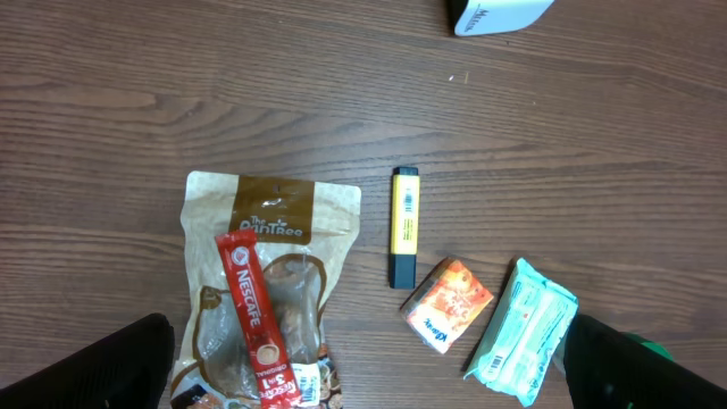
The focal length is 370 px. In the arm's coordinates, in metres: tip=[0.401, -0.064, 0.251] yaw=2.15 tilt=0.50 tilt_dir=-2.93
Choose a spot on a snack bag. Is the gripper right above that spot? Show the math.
Snack bag: pixel (267, 274)
Going straight down, the gripper lands at: (311, 245)
Gap right in the image ~ -0.038 m
Gap up in the image ~ -0.024 m
Image right, in the arm's axes = (cos(yaw), sin(yaw)) = (cos(2.15), sin(2.15)) = (-0.547, 0.837)
Image up, in the arm's axes = (-sin(yaw), cos(yaw)) = (-0.837, -0.547)
Move = gap right * image right + gap up * image up = -0.038 * (-0.547, 0.837) + (-0.024) * (-0.837, -0.547) = (0.041, -0.019) m
Target = tip + move = (0.401, -0.064) + (0.041, -0.019) = (0.442, -0.083) m
Distance to move = sqrt(0.041**2 + (-0.019)**2) = 0.045 m
Lined up (within 0.02 m)? 0.045 >= 0.02, so no
